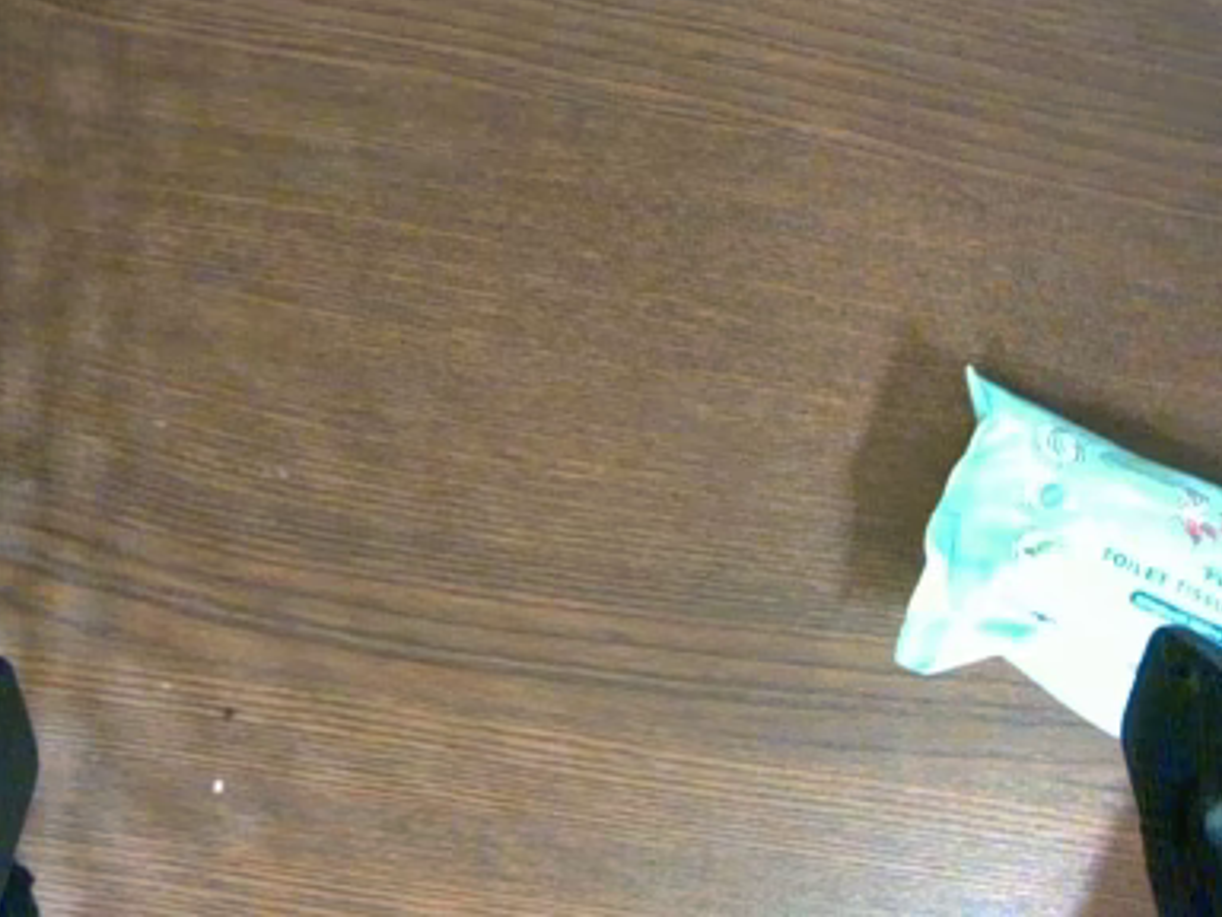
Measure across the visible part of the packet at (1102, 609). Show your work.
True size ≈ 6.7 cm
Opposite edges: (1063, 699), (1165, 469)
Apparent size = √((1165 − 1063)² + (699 − 469)²) = 252 px
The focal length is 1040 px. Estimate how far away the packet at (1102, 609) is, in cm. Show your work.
Depth = focal length × true size / apparent size = 1040 × 6.7 / 252 = 27.7 cm
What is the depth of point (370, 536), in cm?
28.8
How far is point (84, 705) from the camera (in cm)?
27.8
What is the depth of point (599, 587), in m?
0.290
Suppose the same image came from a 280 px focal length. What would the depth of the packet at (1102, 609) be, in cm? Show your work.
Depth = focal length × true size / apparent size = 280 × 6.7 / 252 = 7.4 cm
